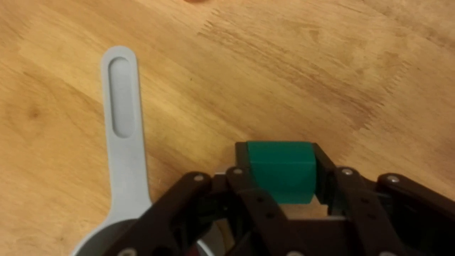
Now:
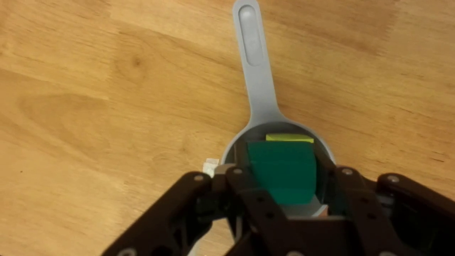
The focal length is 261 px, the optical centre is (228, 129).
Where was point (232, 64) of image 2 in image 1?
[150, 149]
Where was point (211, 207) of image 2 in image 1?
on the gripper
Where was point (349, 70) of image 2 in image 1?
hidden
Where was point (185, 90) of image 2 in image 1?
[85, 164]
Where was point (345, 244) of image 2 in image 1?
on the gripper
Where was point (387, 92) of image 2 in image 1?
hidden
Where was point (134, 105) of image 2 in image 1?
[14, 164]
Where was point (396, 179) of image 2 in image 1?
on the gripper
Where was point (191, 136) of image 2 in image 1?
[76, 224]
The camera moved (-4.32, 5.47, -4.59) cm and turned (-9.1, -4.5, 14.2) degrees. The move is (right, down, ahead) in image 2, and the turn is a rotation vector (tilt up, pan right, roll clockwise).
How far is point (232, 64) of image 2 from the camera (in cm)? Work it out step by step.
Same point in image 1: (150, 149)
Lens distortion: small
Corrected for the turn = (150, 149) rotated by (9.1, 4.5, -14.2) degrees = (174, 123)
Disparity in y = 123 - 64 = 59 px
Pixels from centre = 123 - 129 = -6 px
Depth = (focal length * move down - pixels from centre * move ahead) / disparity = (261 * 5.47 - (-6) * (-4.59)) / 59 = (1427.67 - 27.54) / 59 = 1400.13 / 59 = 23.7 cm
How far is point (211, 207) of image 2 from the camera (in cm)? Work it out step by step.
Same point in image 1: it moves with the camera, so can't triangulate
Depth by eye ~ 11.7 cm
